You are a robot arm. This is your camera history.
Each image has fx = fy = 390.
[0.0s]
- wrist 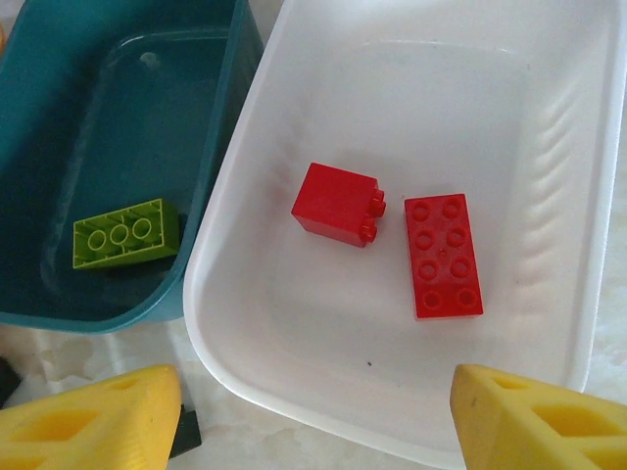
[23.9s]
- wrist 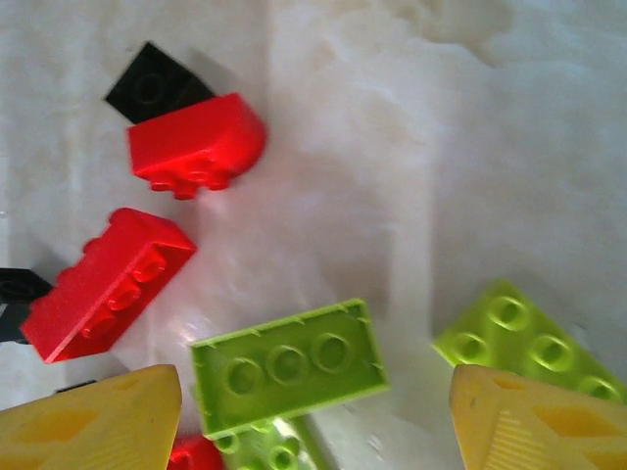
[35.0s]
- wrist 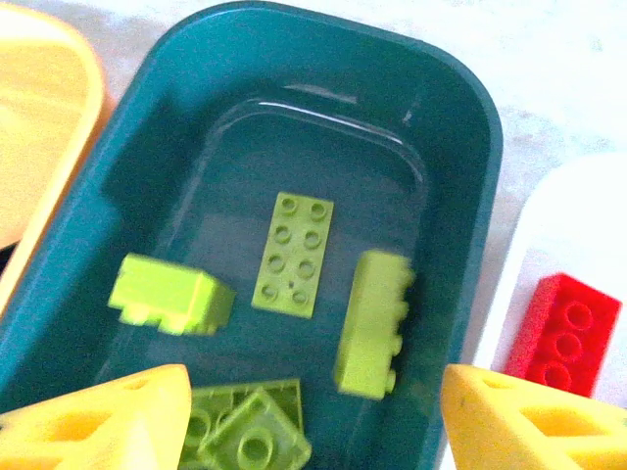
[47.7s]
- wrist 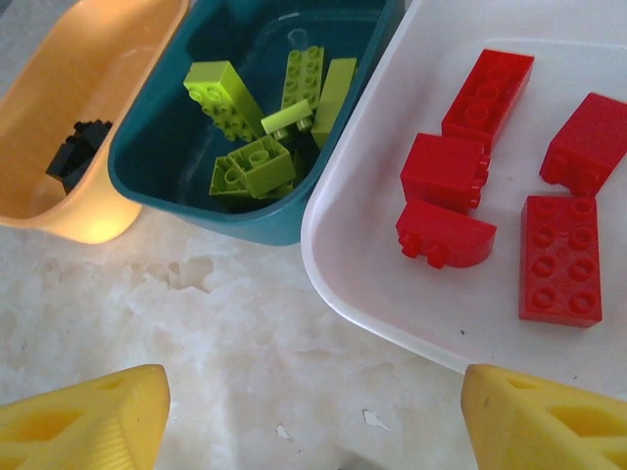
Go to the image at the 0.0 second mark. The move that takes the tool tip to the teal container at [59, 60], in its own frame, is 18.4 cm left, 6.9 cm up and 23.8 cm forward.
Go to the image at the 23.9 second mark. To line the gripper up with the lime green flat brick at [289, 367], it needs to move 0.9 cm left.
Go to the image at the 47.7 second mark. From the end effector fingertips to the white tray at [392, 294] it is 14.2 cm.
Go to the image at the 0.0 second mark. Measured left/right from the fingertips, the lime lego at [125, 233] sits 12.1 cm left.
